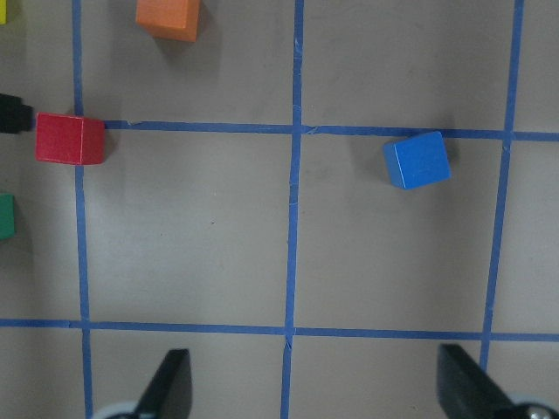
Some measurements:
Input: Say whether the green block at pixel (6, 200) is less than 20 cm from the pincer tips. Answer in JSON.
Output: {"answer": false}
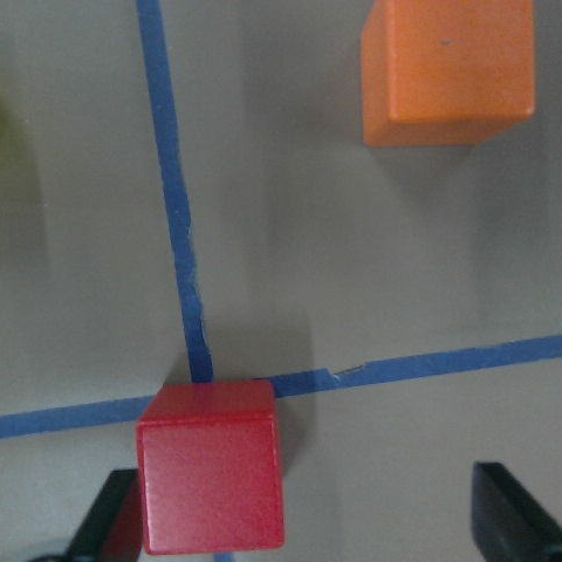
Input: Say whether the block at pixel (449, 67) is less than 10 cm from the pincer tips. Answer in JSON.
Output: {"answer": false}
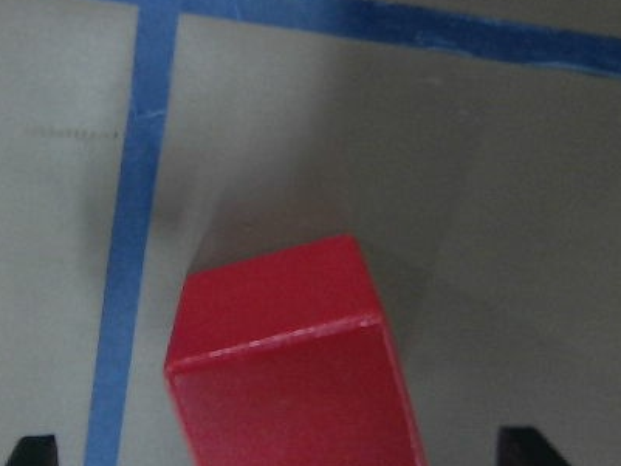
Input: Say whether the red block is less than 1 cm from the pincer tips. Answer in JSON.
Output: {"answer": false}
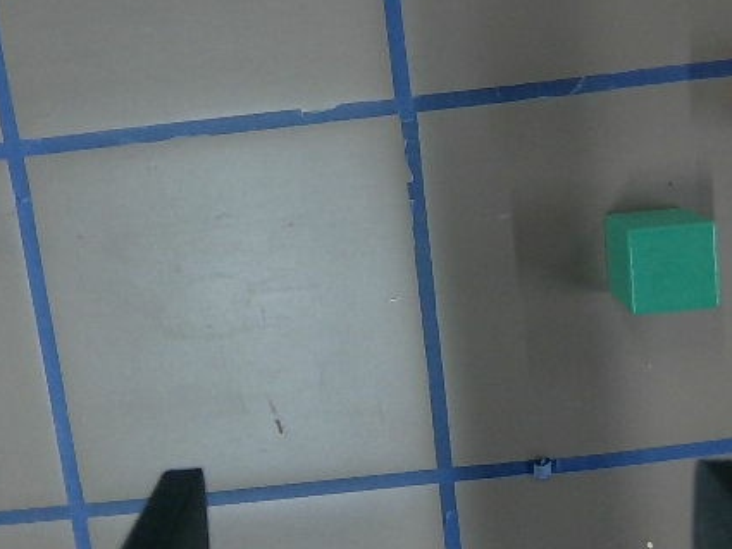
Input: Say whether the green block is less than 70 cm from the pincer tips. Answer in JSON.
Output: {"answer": true}
